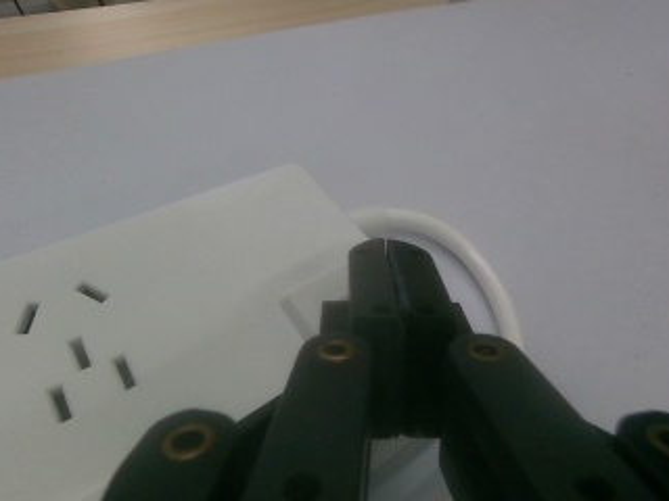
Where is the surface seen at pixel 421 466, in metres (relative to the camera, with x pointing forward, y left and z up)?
(0.104, -0.020, -0.050)

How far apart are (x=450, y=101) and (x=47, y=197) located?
0.592 feet

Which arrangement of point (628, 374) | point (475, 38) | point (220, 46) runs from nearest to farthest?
point (628, 374) < point (220, 46) < point (475, 38)

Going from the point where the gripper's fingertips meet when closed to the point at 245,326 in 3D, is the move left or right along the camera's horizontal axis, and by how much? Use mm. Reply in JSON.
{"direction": "left", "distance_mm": 32}

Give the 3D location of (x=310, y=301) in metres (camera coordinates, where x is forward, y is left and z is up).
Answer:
(0.114, 0.006, -0.013)

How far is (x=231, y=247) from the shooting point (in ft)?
0.40

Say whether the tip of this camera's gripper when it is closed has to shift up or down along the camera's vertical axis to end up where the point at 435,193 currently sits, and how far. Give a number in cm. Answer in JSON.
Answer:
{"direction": "up", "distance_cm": 3.1}

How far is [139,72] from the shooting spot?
0.689 ft

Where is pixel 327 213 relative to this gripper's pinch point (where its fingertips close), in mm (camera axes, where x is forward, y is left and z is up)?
(22, 13, 18)

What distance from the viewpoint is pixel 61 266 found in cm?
11.2

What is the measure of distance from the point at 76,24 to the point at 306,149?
0.19 m

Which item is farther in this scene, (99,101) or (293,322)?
(99,101)

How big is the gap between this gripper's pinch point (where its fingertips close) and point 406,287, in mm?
24

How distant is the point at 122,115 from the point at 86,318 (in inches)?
4.52

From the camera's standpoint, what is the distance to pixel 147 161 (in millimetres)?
174

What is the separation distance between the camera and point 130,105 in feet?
0.64

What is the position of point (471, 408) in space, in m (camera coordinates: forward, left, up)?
(0.064, -0.019, -0.022)

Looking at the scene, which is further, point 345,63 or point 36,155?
point 345,63

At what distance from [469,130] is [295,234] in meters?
0.12

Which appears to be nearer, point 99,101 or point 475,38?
point 99,101

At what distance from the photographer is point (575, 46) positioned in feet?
0.93

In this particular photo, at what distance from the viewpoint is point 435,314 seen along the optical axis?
8.1 cm

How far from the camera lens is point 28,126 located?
0.18 m

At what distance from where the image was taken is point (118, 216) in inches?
6.15

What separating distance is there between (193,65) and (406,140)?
10.9cm

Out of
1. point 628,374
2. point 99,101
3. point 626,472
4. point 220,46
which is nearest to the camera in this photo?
point 626,472

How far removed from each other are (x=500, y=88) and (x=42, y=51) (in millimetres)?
244
